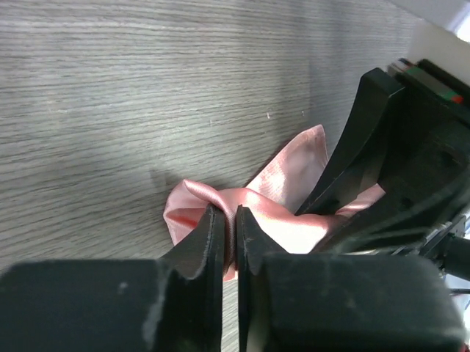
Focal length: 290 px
Is the target, the pink napkin at (283, 185), left or right of where the fingers are? Use a full sentence.
Relative to my fingers, the pink napkin at (283, 185) is on my right.
